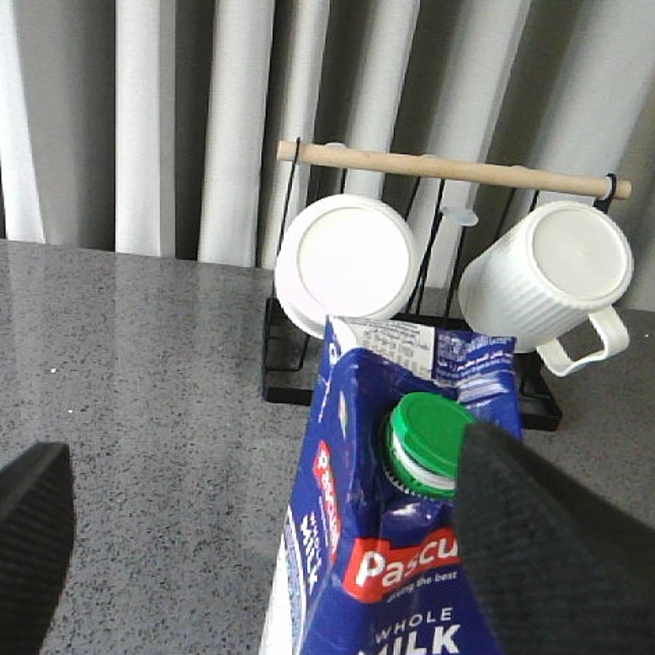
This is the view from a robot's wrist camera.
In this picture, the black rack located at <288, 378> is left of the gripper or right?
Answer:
Right.
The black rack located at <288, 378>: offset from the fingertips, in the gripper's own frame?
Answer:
1.1 centimeters right, 16.1 centimeters down, 36.8 centimeters forward.
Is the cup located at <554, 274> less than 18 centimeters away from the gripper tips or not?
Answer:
Nope.
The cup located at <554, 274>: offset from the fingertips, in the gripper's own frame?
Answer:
17.2 centimeters right, 5.9 centimeters down, 30.4 centimeters forward.
